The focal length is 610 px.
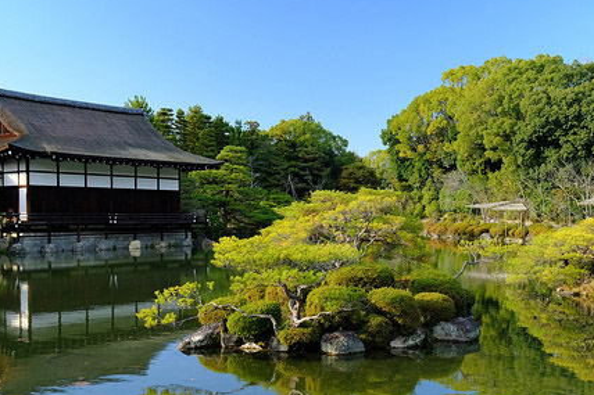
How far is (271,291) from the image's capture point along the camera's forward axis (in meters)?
12.2

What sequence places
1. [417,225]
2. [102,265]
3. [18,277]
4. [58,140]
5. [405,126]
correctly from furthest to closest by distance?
[405,126]
[58,140]
[102,265]
[18,277]
[417,225]

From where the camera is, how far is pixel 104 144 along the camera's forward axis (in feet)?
102

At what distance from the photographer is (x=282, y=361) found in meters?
9.91

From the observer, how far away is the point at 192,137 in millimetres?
40650

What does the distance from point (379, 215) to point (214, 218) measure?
66.7 feet

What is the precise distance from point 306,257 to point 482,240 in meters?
7.70

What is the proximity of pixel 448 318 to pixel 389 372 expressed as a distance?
262 centimetres

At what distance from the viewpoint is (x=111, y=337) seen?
39.1 feet

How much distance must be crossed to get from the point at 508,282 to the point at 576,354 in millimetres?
7595

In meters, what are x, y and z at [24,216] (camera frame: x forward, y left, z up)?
(27.23, 11.64, -0.91)

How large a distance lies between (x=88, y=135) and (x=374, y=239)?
836 inches

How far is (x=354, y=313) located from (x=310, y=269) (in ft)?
4.04

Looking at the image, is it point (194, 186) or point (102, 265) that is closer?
point (102, 265)

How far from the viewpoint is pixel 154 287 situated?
18.5 m

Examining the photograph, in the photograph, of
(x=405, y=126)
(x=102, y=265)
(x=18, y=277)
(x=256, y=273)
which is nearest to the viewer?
(x=256, y=273)

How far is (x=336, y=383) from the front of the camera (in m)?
8.69

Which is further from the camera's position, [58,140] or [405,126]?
[405,126]

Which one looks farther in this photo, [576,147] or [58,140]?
[576,147]

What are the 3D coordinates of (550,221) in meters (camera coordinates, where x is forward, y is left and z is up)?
(34.37, -14.86, -1.36)

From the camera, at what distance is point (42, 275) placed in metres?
20.7

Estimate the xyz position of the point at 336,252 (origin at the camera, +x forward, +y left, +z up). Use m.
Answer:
(10.96, -0.73, -1.02)

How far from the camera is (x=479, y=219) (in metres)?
40.4
